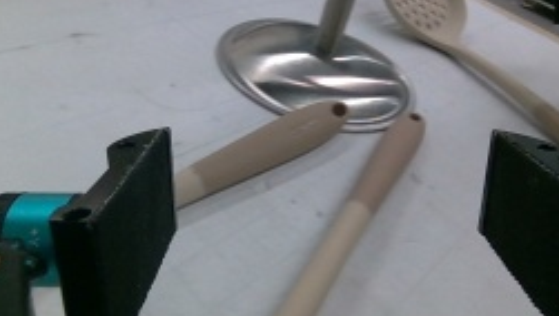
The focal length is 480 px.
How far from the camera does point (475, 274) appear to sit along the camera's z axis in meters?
0.24

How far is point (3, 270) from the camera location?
0.202 ft

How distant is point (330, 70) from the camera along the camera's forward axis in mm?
341

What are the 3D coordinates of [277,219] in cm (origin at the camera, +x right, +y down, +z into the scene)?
(-0.1, 2.9, 23.2)

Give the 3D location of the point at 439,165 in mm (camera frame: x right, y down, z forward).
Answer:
(99, 5, 299)

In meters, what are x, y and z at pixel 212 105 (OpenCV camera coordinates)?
(-0.040, -0.032, 0.289)

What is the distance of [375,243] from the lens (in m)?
0.23

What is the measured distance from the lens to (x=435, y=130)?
33.0cm

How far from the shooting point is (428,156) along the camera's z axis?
0.30 meters

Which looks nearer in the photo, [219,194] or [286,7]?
[219,194]

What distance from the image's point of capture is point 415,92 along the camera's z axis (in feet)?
1.19

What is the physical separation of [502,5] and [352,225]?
9.214 ft

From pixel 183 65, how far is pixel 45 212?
0.25 m

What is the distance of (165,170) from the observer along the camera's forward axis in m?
0.10

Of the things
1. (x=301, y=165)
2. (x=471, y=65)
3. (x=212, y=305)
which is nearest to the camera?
(x=212, y=305)

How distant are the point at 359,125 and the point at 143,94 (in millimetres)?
134

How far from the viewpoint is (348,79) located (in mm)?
340

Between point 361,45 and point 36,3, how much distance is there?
242 millimetres

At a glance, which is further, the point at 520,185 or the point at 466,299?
the point at 466,299

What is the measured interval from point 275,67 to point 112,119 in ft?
0.39

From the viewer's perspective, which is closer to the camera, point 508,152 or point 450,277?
point 508,152

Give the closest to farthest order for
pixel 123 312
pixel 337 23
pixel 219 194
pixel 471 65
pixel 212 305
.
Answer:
1. pixel 123 312
2. pixel 212 305
3. pixel 219 194
4. pixel 337 23
5. pixel 471 65

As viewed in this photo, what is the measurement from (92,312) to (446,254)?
8.07 inches
